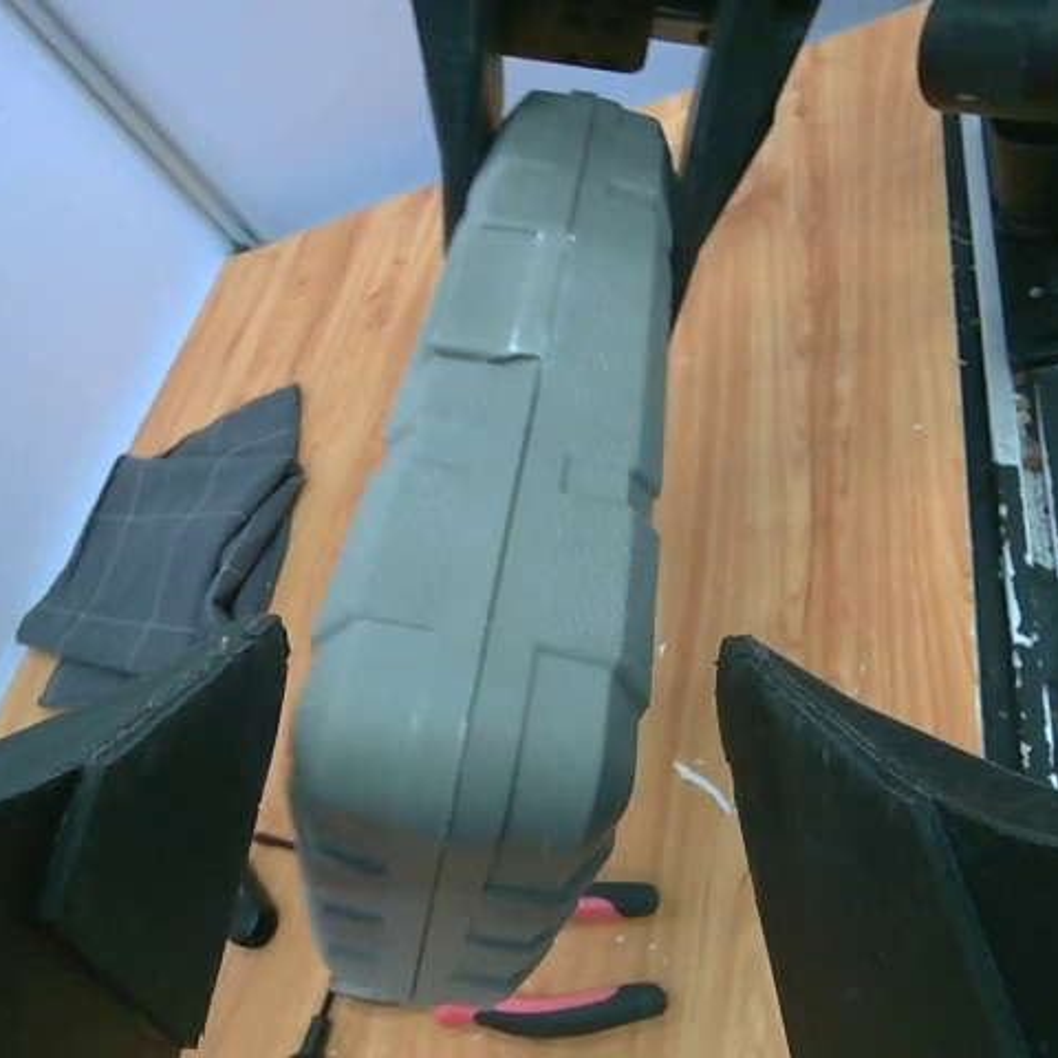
Swinging the camera right or left: which one points it more at the grey cloth at 181,549? left
Does hugging the right side of the frame give less or more clearance from the grey cloth at 181,549 than hugging the left side? more
